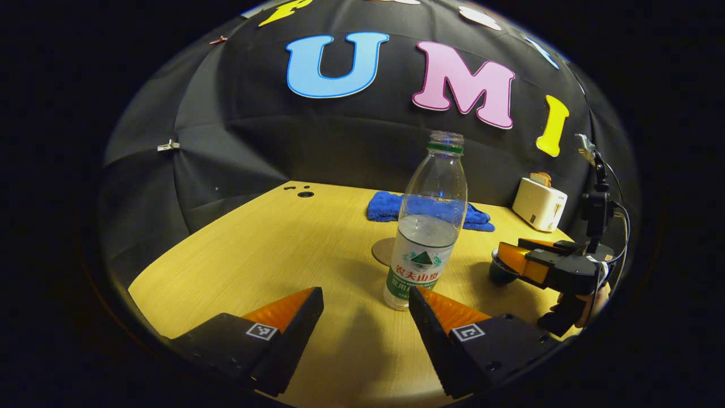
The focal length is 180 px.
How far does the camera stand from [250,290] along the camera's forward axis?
19.9cm

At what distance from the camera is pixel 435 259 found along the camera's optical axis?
0.508ft

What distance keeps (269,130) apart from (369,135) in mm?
343

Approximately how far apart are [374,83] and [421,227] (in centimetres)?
49.5

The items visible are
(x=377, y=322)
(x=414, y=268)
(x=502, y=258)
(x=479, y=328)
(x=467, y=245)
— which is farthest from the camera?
(x=467, y=245)

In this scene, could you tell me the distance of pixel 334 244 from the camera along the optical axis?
1.109 ft

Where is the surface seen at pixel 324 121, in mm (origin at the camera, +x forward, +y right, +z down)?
(493, -131, -299)

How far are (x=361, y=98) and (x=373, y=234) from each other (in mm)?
425

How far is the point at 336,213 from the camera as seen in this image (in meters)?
0.456

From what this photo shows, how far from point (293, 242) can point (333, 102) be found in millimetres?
447

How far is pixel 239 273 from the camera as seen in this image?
223 mm

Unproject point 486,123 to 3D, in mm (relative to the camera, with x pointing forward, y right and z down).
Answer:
(433, 383, -309)

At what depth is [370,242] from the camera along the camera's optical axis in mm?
356

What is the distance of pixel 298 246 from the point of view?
0.317 meters

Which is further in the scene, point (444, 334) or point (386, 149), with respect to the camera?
point (386, 149)

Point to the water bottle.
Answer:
(426, 226)

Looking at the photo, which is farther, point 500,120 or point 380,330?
point 500,120

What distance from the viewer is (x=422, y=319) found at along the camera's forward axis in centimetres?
10.2
